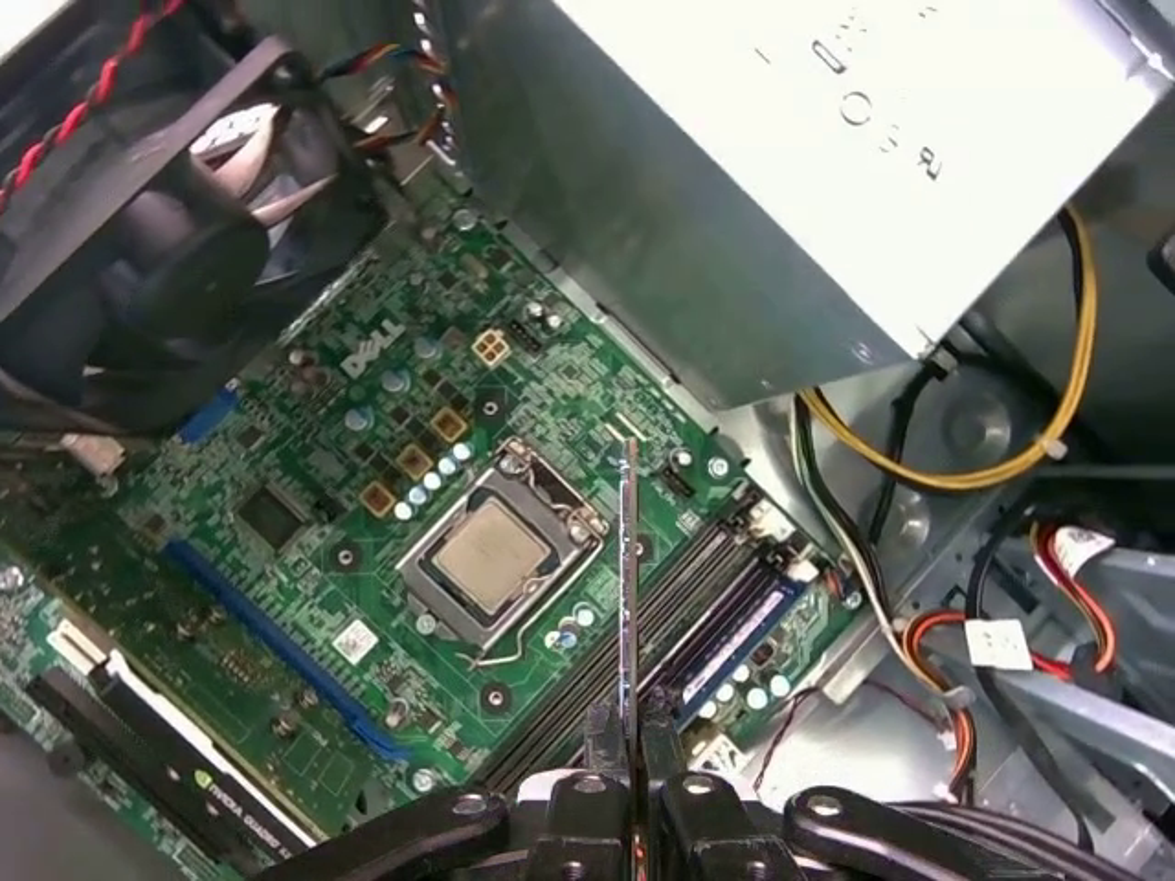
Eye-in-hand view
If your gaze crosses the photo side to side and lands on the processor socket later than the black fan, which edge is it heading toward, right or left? right
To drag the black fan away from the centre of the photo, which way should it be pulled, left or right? left
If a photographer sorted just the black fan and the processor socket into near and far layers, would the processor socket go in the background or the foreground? the background
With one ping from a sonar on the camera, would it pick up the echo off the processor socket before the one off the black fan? no
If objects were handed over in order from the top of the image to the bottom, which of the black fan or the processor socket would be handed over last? the processor socket
